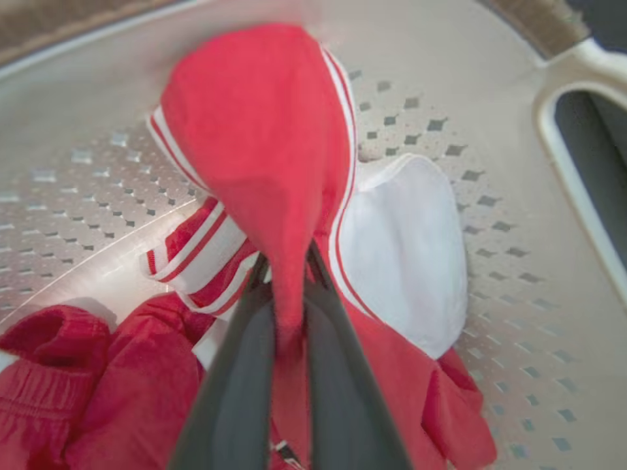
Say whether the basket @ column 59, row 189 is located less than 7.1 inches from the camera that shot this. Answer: Yes.
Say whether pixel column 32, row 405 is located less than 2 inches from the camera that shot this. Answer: No.
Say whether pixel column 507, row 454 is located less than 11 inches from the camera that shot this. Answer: Yes.
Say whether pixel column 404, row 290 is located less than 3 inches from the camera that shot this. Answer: No.
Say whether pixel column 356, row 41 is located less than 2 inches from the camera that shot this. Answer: No.
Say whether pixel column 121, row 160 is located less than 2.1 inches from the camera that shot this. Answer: No.
